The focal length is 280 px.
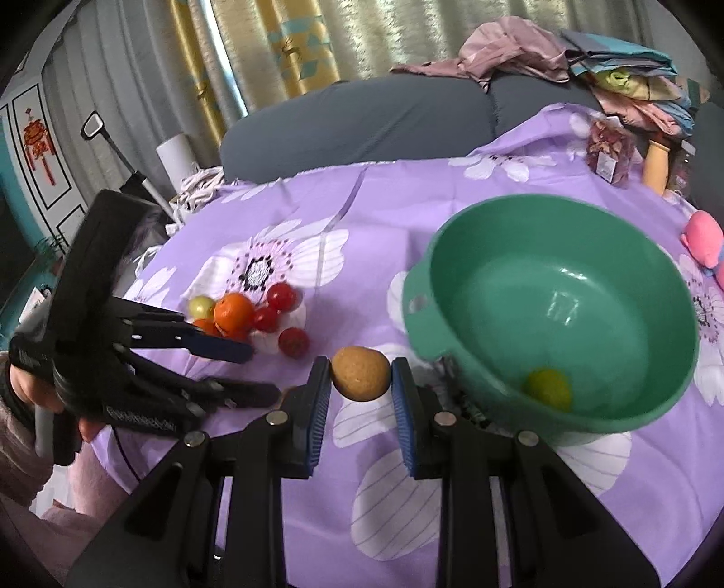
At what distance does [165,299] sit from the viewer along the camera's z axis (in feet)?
1.167

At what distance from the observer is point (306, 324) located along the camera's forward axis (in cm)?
26.8

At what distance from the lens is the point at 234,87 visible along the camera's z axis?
32.78 inches

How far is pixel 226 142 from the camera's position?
68.5 centimetres

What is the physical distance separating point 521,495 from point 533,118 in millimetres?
622

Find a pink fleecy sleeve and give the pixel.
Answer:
[27, 471]

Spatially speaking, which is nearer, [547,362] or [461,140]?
[547,362]

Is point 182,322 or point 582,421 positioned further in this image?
point 182,322

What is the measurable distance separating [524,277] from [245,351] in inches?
9.94

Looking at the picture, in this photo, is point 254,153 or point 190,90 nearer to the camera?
point 254,153

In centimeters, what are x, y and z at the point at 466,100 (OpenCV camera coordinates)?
(22.5, -42.8, 46.7)

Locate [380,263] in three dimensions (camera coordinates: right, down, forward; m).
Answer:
(0.016, -0.031, 0.267)

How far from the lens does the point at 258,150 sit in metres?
0.665

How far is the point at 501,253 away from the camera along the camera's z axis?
232 mm

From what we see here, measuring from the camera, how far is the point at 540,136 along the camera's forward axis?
40.7cm

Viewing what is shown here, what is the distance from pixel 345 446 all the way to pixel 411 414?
91mm

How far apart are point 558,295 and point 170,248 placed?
71.0 centimetres

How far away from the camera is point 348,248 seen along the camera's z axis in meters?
0.299
